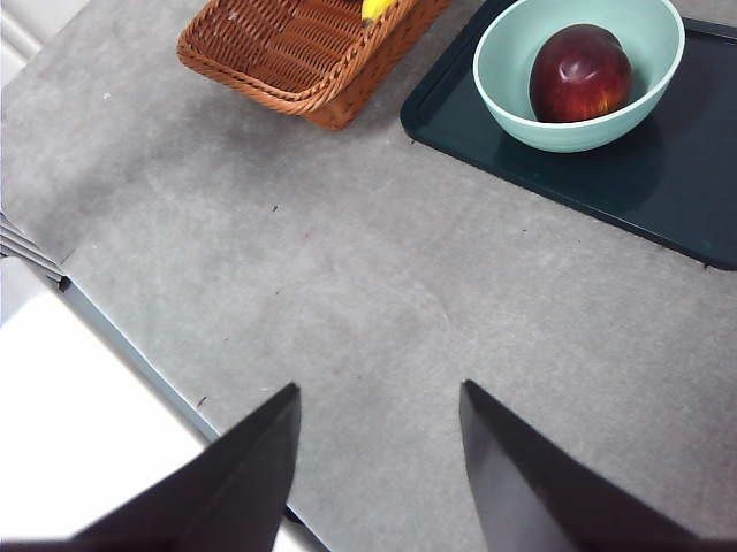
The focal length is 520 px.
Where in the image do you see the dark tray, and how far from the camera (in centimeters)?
[644, 183], 32.4 centimeters

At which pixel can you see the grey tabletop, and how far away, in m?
(346, 286), 0.365 m

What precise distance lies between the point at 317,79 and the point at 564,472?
1.419 ft

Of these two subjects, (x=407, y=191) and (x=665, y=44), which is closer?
(x=665, y=44)

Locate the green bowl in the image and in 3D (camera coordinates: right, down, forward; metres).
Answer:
(506, 70), at (0.088, -0.140, 0.358)

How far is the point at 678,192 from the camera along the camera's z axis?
12.34 inches

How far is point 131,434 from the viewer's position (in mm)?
372

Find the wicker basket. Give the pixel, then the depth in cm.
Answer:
[306, 53], 47.7 cm

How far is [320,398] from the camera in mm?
336

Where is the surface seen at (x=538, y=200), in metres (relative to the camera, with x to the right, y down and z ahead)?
(0.107, -0.049, 0.347)

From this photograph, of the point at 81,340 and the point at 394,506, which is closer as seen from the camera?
the point at 394,506

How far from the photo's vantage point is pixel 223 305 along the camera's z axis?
39.5 cm

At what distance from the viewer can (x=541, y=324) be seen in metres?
0.310

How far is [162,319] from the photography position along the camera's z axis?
1.341ft

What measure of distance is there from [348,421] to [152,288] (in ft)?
0.693

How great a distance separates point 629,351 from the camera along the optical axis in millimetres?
288

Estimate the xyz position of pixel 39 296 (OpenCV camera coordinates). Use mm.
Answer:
(-303, 19, 467)

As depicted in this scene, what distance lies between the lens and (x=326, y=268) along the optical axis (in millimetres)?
378

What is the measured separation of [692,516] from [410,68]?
1.207ft

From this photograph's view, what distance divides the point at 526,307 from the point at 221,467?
0.261m

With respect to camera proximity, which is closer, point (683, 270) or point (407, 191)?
point (683, 270)

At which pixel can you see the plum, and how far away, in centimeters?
(580, 73), 30.4 centimeters
